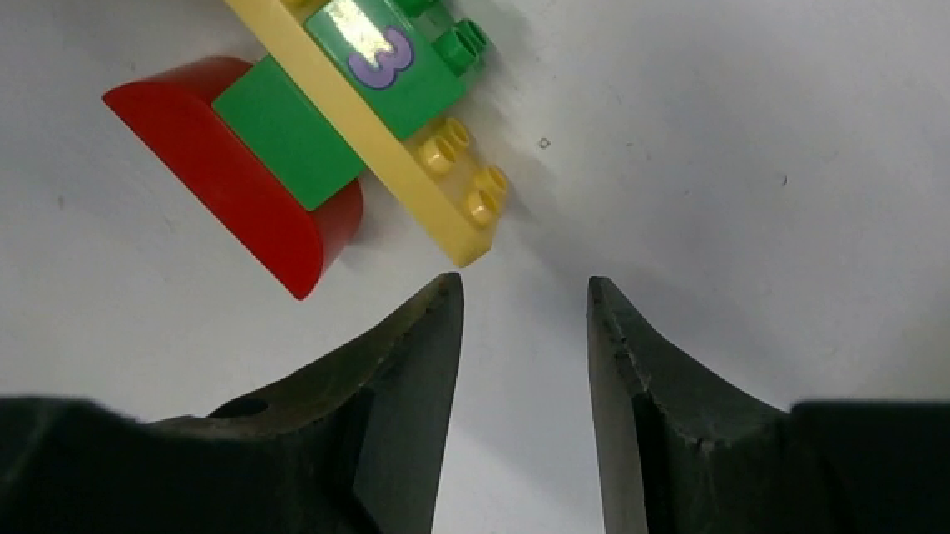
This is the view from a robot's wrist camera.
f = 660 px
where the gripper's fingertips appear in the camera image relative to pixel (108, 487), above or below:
above
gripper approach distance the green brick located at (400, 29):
3.1 centimetres
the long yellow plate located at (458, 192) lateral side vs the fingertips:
left
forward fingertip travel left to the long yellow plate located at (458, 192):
1.9 centimetres
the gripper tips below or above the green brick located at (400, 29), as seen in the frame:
below
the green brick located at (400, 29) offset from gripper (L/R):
2.5 centimetres left
